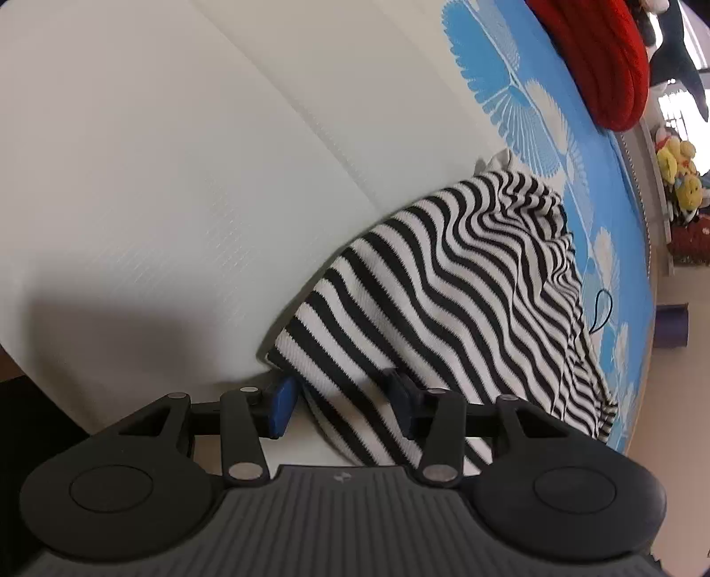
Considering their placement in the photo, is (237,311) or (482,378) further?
(482,378)

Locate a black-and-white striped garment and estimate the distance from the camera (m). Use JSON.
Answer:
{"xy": [453, 302], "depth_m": 0.178}

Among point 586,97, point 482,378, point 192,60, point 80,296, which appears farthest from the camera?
point 586,97

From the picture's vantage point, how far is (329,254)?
168 mm

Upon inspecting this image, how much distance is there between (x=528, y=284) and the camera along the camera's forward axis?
22.1 centimetres

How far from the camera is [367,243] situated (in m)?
0.16

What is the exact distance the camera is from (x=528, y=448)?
62mm

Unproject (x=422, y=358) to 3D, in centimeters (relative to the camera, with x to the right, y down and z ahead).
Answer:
(3.7, 3.1, 16.3)

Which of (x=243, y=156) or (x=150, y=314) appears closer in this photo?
(x=150, y=314)

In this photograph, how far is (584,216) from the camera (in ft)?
1.37

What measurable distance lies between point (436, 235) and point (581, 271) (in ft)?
1.18

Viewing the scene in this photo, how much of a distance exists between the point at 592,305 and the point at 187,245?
1.811 ft

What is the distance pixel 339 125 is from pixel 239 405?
0.514 ft

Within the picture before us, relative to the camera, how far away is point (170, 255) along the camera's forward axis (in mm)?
126

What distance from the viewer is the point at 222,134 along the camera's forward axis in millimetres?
137

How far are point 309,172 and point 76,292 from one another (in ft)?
0.42

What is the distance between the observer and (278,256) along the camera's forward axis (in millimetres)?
154

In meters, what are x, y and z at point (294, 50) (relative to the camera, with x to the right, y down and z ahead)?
(-0.033, -0.147, 0.155)
